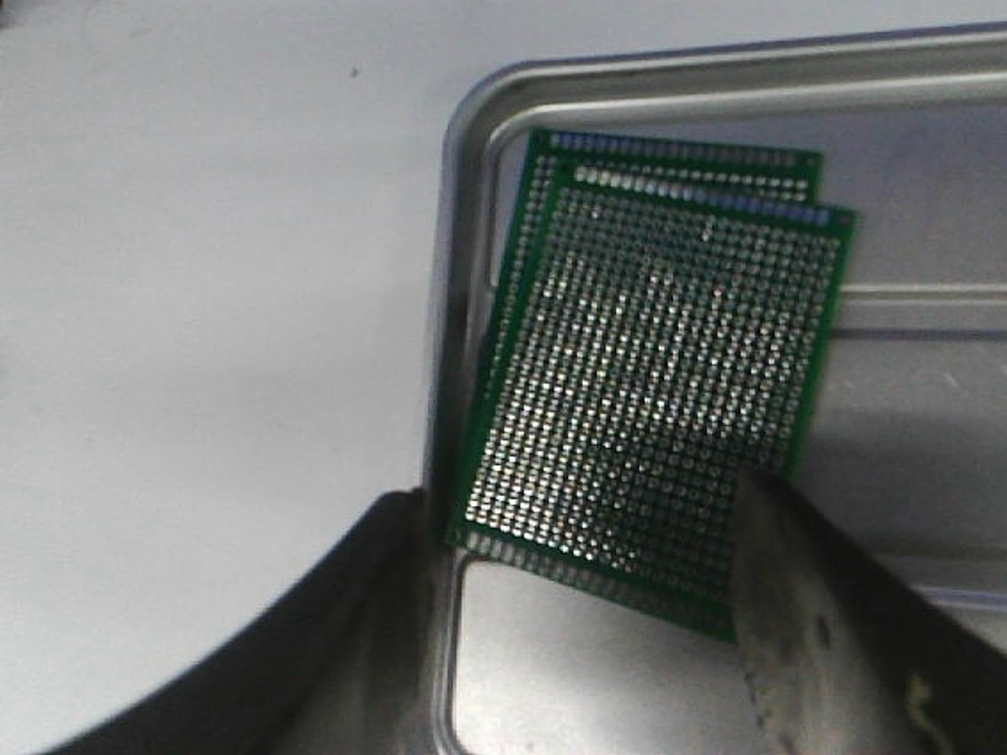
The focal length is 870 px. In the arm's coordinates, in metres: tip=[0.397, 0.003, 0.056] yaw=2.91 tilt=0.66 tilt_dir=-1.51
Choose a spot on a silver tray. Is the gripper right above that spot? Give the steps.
Silver tray: pixel (972, 452)
Where the gripper would land: (642, 548)
Offset right in the picture ≈ 0.058 m
Offset up in the picture ≈ 0.016 m
Picture right, in the arm's axes = (cos(yaw), sin(yaw)) = (cos(2.91), sin(2.91)) = (-0.973, 0.230)
Picture up, in the arm's axes = (-sin(yaw), cos(yaw)) = (-0.230, -0.973)
Move = offset right × picture right + offset up × picture up = 0.058 × (-0.973, 0.230) + 0.016 × (-0.230, -0.973) = (-0.060, -0.002) m
Goal = tip + move = (0.397, 0.003) + (-0.060, -0.002) = (0.337, 0.001) m
Distance to move = √((-0.060)² + (-0.002)²) = 0.060 m
Lined up (within 0.02 m)? 0.060 ≥ 0.02, so no
